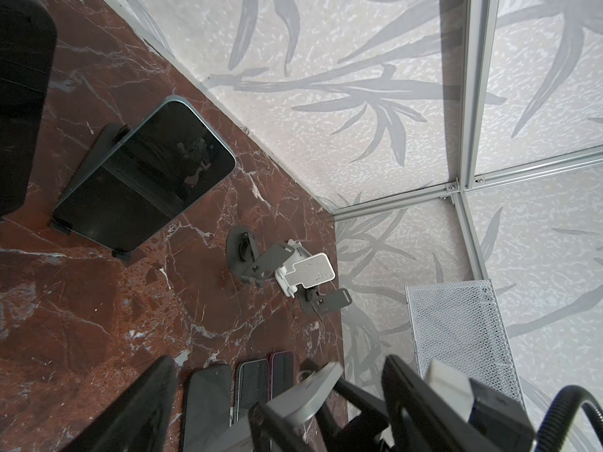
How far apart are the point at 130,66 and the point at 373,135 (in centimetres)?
47.5

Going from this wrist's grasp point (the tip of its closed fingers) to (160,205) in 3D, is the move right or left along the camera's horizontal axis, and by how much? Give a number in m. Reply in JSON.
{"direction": "left", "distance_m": 0.116}

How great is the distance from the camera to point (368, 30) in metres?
0.384

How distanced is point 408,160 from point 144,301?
658 millimetres

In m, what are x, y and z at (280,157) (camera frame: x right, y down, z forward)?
(-0.056, -0.161, 0.636)

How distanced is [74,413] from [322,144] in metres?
0.575

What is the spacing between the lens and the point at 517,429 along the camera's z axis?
0.429ft

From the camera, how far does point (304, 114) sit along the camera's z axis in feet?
1.707

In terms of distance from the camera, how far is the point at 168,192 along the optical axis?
8.16 inches

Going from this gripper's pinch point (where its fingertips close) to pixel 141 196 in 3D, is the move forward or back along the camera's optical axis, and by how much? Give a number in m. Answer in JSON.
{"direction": "forward", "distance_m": 0.107}

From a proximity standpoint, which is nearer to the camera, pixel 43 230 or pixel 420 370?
pixel 43 230

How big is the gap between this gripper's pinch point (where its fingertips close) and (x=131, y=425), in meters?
0.047

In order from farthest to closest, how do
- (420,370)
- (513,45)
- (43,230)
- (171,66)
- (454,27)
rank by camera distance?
(420,370)
(513,45)
(454,27)
(171,66)
(43,230)

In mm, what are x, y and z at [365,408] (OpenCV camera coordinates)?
(49, 134, 204)

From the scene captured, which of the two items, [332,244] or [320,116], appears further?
[332,244]

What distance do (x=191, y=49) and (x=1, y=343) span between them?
40.2 cm

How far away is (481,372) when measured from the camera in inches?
24.65

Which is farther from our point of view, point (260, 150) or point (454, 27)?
point (260, 150)

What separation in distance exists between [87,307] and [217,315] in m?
0.164

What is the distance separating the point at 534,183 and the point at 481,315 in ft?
1.190

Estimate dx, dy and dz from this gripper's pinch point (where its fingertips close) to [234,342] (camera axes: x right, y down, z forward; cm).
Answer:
(-9.3, 11.4, 28.0)

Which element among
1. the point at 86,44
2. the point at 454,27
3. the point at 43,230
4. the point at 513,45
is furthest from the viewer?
the point at 513,45

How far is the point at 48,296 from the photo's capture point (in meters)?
0.193

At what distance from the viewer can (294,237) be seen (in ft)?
1.971

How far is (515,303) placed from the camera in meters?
0.662

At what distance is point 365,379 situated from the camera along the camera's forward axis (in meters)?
0.755

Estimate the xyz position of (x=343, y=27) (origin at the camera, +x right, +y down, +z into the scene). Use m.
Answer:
(0.059, -0.271, 0.377)
